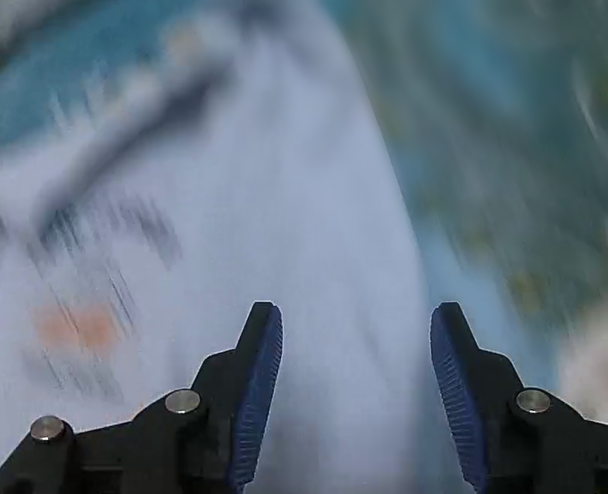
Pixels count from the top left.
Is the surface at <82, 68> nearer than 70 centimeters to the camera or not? yes
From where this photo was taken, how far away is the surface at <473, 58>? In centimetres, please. 19.6
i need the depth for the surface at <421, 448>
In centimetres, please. 14.2
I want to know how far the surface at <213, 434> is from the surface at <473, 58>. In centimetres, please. 19.7
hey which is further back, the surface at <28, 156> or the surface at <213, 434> surface at <28, 156>
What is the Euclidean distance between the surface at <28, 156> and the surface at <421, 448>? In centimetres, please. 34.9
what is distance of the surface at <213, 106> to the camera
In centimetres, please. 25.5
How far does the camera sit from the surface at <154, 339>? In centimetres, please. 20.4
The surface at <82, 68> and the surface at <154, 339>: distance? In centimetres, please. 29.5
